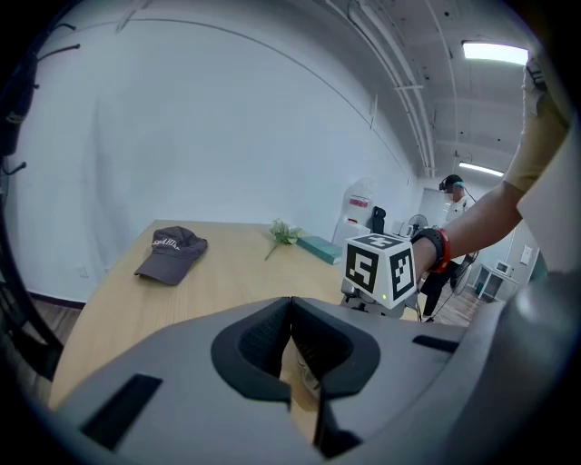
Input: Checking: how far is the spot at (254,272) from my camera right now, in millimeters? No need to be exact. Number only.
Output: 435
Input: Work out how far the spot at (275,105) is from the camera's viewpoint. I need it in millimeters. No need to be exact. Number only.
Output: 858
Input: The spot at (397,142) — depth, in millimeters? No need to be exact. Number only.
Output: 2276
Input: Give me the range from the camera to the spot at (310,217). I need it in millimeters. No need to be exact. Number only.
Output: 1418
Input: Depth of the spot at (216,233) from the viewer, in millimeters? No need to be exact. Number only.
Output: 684
